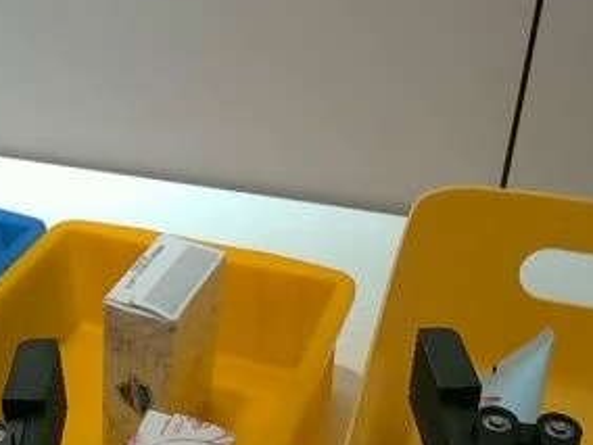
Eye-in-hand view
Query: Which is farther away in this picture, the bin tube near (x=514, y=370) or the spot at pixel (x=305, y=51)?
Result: Looks like the spot at pixel (x=305, y=51).
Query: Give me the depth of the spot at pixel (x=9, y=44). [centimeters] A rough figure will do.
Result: It's about 63 cm away.
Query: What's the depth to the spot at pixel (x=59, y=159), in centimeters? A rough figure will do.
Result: About 68 cm from the camera.
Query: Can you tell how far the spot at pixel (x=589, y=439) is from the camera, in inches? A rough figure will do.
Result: Around 17 in.
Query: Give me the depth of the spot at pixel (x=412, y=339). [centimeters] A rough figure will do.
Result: Roughly 42 cm.
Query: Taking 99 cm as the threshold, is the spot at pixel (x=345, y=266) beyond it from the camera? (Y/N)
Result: N.
